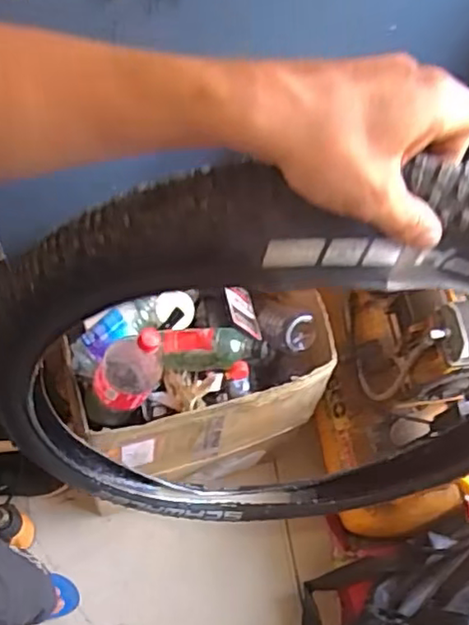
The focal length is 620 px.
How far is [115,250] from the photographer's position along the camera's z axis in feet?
1.423

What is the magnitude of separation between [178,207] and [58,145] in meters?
0.084

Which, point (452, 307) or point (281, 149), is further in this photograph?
point (452, 307)

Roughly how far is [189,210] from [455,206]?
154 mm

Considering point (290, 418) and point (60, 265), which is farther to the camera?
point (290, 418)

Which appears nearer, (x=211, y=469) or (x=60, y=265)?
(x=60, y=265)

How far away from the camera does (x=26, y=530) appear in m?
1.244

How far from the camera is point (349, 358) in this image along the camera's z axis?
49.36 inches

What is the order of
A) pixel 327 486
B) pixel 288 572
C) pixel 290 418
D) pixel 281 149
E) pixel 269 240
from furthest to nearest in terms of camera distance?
pixel 288 572 → pixel 290 418 → pixel 327 486 → pixel 269 240 → pixel 281 149

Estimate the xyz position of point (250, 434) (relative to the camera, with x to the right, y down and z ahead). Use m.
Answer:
(0.029, 0.232, 1.166)

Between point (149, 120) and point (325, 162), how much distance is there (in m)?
0.091

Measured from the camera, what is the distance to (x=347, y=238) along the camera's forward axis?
401 mm

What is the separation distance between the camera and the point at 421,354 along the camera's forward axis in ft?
3.559

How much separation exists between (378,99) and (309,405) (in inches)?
34.24

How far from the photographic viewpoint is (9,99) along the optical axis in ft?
1.118

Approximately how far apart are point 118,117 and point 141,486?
0.677 meters

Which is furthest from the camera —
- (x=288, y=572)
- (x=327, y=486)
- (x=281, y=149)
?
(x=288, y=572)

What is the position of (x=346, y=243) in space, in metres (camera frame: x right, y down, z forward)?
(0.065, -0.037, 0.402)

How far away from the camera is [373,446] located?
3.991 feet

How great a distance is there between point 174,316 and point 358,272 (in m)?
0.707

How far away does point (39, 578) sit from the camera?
829 mm

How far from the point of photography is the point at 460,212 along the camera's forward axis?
401mm

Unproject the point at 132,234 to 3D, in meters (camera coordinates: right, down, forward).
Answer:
(-0.068, -0.047, 0.423)
